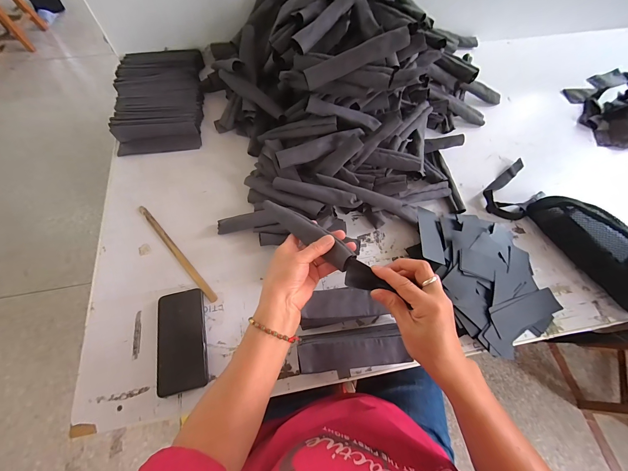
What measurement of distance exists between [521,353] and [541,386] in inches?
5.47

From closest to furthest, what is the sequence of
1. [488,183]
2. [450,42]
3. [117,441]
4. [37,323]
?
[488,183] → [450,42] → [117,441] → [37,323]

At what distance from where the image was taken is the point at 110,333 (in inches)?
19.15

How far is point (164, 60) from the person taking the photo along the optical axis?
73.5cm

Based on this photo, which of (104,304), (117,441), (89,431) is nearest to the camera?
(89,431)

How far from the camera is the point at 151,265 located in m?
0.539

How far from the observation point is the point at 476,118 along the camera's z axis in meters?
0.709

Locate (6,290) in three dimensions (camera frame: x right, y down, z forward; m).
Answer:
(-1.407, 0.253, 1.253)

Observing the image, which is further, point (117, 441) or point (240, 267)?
point (117, 441)

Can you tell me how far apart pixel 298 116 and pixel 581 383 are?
1599mm

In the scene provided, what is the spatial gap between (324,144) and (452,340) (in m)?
0.414

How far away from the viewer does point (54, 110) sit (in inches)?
68.09

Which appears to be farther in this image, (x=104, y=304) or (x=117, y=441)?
(x=117, y=441)

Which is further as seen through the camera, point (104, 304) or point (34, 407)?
point (34, 407)

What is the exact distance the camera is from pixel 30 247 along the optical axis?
137.9 cm

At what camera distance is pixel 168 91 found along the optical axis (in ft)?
2.186

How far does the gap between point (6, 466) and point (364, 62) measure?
5.758 feet

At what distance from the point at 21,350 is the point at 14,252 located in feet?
1.664

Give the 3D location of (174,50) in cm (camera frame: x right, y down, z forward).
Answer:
(-38.6, -51.0, 75.6)

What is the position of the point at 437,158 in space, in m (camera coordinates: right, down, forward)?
(0.295, -0.185, 0.657)

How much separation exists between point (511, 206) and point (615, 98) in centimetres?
52.3

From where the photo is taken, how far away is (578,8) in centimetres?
108.4

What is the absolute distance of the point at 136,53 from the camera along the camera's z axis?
0.740 meters
